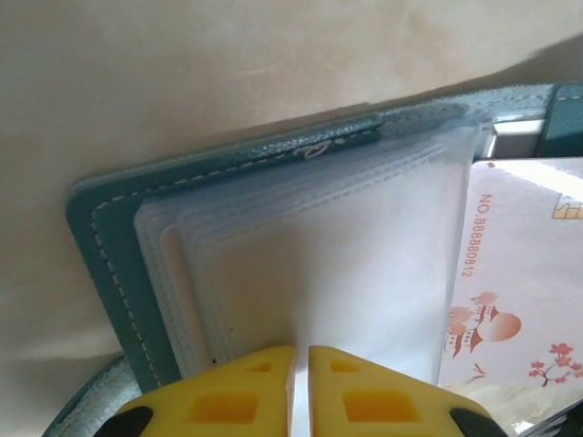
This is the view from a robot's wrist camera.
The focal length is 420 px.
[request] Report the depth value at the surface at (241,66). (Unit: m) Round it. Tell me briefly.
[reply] Around 0.07 m.
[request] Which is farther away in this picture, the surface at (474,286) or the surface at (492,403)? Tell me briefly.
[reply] Farther: the surface at (492,403)
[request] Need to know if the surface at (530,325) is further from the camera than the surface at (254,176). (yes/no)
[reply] yes
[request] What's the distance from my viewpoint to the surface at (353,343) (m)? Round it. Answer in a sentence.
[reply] I'd estimate 0.10 m.
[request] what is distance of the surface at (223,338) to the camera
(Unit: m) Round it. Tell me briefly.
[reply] 0.08 m from the camera.
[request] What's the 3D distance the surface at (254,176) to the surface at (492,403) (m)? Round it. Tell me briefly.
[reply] Close to 0.19 m.
